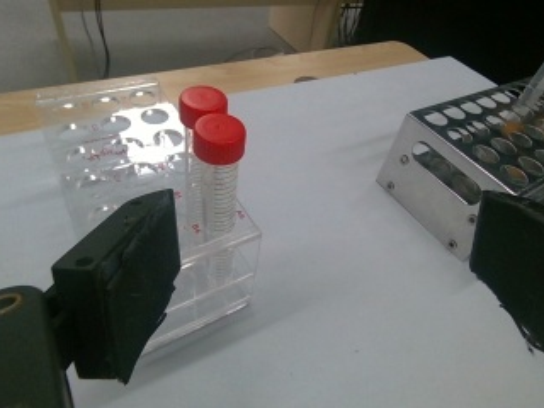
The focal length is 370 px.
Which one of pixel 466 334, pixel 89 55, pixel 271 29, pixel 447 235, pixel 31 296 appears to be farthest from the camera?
pixel 271 29

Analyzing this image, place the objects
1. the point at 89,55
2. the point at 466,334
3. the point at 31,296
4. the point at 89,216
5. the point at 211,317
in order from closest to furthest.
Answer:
the point at 31,296, the point at 89,216, the point at 211,317, the point at 466,334, the point at 89,55

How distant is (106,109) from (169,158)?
62 millimetres

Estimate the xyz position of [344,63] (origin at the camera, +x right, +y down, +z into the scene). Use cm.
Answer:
(10.6, -20.5, 53.3)

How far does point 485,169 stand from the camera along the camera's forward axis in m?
0.24

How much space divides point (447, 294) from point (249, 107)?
0.839 ft

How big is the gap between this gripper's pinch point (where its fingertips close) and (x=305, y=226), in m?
0.17

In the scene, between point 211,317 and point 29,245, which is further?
point 29,245

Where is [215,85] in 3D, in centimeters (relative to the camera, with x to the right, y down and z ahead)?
(-6.8, -14.2, 44.4)

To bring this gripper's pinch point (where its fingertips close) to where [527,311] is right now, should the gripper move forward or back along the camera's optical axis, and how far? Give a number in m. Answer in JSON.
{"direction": "back", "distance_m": 0.033}

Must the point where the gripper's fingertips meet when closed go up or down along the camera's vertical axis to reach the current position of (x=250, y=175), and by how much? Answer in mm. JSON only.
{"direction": "up", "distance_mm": 30}

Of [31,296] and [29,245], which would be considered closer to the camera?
[31,296]

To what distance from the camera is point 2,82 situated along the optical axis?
149.7 cm

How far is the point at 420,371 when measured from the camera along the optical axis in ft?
0.71

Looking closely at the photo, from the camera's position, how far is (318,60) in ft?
1.73

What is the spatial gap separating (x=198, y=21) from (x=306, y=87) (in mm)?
2020

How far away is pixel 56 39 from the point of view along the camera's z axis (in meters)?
1.79

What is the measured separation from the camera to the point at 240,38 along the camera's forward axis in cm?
208.2

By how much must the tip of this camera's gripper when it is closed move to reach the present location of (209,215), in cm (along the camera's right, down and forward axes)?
(-4.4, -0.1, 6.2)

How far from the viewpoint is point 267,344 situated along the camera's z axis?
0.22m

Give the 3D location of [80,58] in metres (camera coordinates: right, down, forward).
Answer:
(-0.832, -0.634, 1.623)

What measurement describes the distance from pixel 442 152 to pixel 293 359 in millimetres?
177

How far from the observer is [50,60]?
1.66 metres

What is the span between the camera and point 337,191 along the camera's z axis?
316mm

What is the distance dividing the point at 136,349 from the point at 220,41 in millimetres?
2153

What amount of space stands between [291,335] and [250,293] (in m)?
0.04

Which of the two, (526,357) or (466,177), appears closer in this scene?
(526,357)
